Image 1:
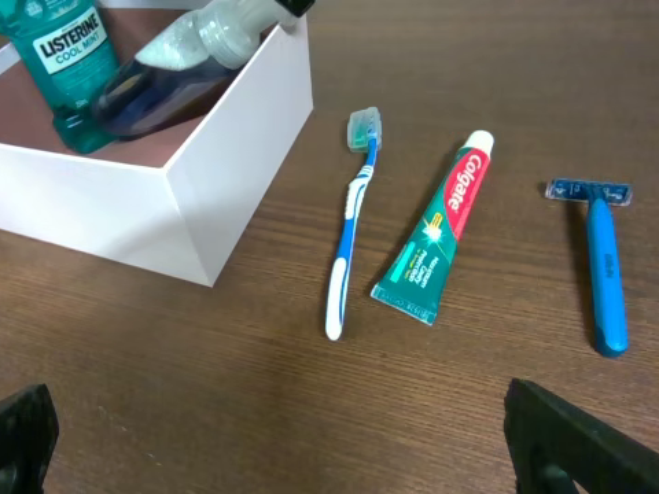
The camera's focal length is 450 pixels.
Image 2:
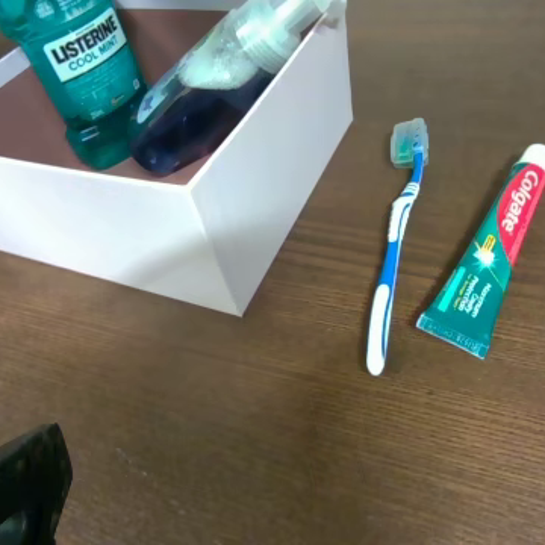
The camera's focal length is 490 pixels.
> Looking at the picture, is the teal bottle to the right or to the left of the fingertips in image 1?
left
